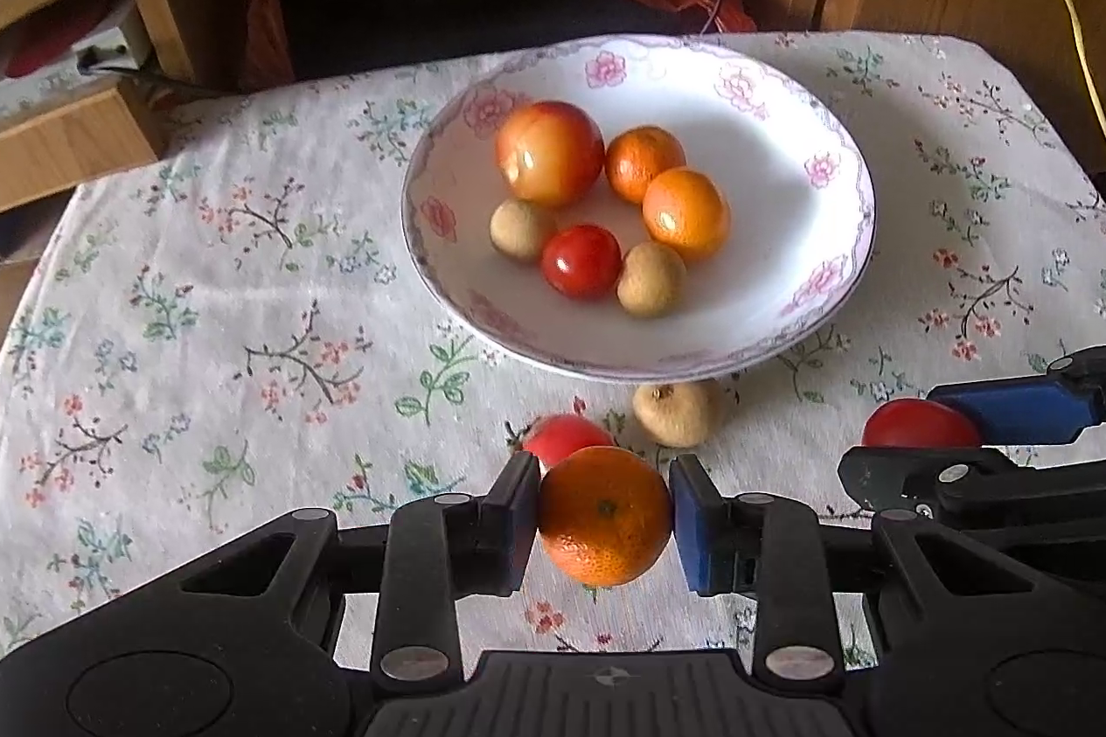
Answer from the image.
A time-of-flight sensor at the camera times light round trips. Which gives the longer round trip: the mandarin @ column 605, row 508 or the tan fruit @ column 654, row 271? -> the tan fruit
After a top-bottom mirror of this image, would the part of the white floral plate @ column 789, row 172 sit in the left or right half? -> right
